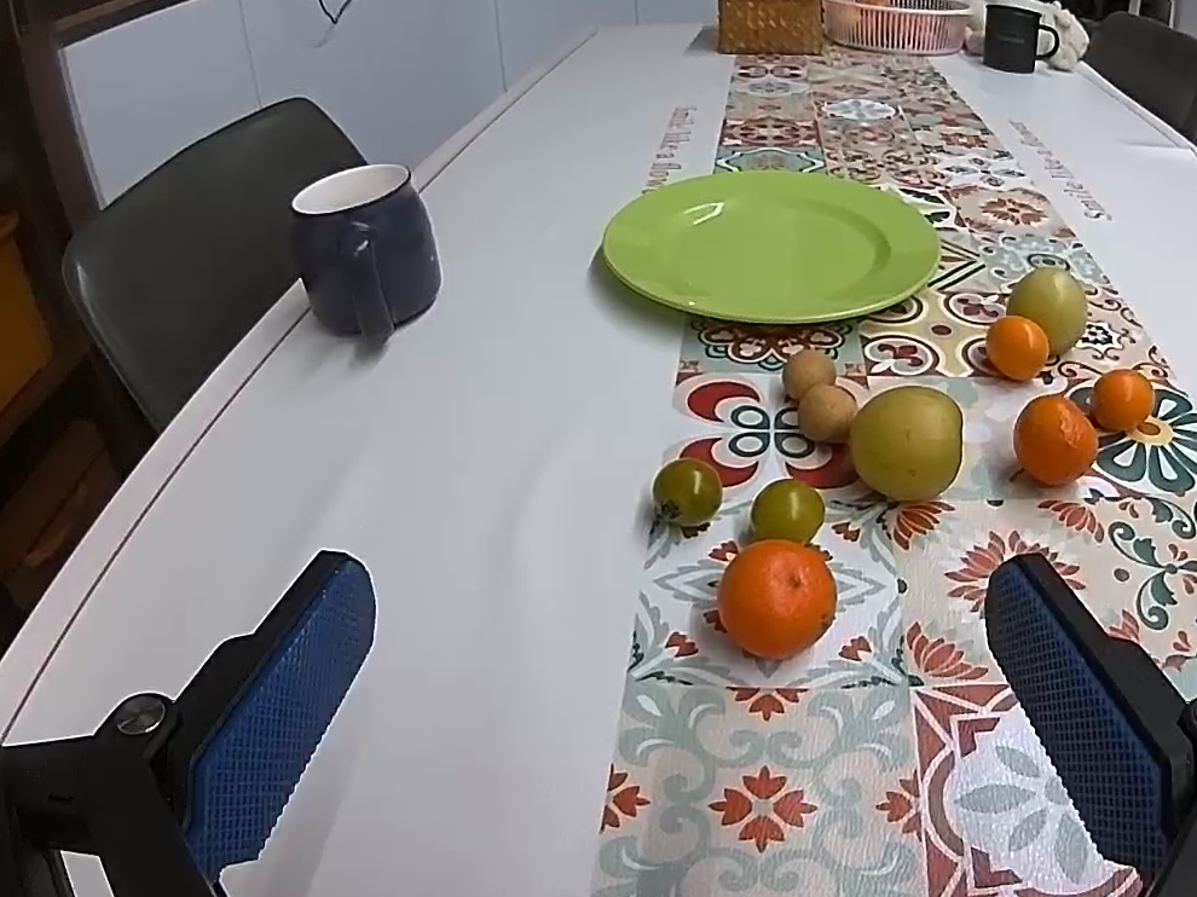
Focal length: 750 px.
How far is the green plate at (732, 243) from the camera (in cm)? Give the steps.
True span ~ 22.0 cm
Edges: (602, 247), (938, 247)
Span in the image = 938 - 602 = 336 px
Depth = focal length * true span / span in the image = 750 * 22.0 / 336 = 49.1 cm
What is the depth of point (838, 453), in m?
0.336
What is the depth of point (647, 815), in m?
0.200
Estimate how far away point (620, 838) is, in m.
0.193
